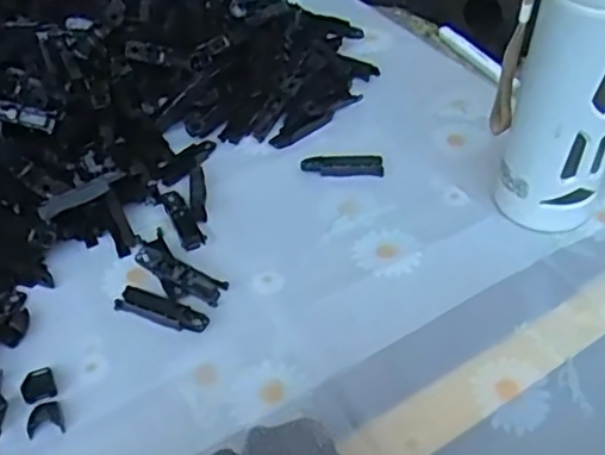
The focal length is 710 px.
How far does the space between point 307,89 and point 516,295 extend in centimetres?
26.0

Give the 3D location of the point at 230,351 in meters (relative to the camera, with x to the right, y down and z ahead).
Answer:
(-0.045, 0.077, 0.439)

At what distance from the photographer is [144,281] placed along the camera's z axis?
0.484 metres

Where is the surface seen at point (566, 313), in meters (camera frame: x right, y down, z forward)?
(0.168, 0.055, 0.449)

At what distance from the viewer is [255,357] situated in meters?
0.435

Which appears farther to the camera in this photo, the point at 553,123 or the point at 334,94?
the point at 334,94

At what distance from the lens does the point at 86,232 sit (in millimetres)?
509

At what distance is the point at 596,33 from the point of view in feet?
1.342

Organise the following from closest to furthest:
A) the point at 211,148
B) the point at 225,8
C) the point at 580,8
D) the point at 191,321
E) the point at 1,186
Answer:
the point at 580,8, the point at 191,321, the point at 1,186, the point at 211,148, the point at 225,8

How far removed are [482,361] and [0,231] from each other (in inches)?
13.31

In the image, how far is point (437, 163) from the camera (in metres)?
0.566

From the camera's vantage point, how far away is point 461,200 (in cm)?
52.9

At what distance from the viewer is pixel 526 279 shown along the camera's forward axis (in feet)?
1.548

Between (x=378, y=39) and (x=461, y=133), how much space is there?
158 mm

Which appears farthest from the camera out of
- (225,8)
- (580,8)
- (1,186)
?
(225,8)

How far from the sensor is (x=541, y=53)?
1.469ft

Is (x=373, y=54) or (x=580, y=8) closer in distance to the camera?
(x=580, y=8)

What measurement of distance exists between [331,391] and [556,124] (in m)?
0.225

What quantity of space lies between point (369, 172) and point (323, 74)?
0.119 meters

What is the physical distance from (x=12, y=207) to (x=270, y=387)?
233 millimetres

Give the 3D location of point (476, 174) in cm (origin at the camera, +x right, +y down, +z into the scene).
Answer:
(13.6, -4.1, 55.2)

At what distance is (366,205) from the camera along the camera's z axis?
1.764 ft

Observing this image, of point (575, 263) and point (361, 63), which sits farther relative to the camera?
point (361, 63)
